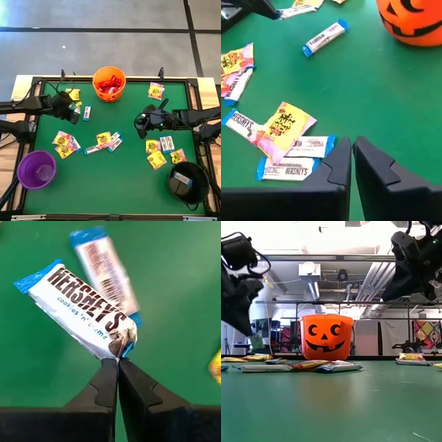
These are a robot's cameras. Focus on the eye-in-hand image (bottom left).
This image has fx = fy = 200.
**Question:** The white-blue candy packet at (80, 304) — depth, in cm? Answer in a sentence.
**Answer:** The white-blue candy packet at (80, 304) is at a depth of 11.7 centimetres.

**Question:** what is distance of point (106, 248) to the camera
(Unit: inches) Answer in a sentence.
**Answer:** From the viewpoint of this photo, point (106, 248) is 6.8 inches away.

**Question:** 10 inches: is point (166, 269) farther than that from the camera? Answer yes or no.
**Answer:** No.

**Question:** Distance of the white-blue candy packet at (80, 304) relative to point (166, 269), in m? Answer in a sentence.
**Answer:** The actual distance between point (166, 269) and the white-blue candy packet at (80, 304) is close to 0.124 metres.

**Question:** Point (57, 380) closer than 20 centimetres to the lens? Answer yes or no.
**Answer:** Yes.

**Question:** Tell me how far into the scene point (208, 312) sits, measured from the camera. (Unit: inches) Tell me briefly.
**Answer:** Point (208, 312) sits 8.7 inches from the camera.

